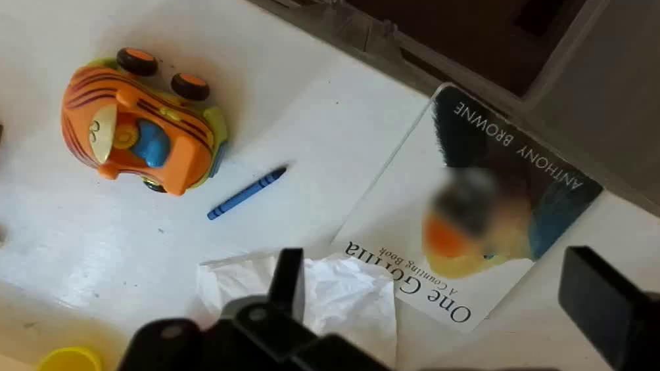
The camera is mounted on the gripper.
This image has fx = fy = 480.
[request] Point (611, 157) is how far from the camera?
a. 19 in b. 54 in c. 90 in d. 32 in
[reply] b
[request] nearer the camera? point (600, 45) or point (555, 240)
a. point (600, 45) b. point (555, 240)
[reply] b
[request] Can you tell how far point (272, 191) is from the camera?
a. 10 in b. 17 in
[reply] b
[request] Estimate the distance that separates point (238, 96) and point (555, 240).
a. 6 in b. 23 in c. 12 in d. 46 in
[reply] c
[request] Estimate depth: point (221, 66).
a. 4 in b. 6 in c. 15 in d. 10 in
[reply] c
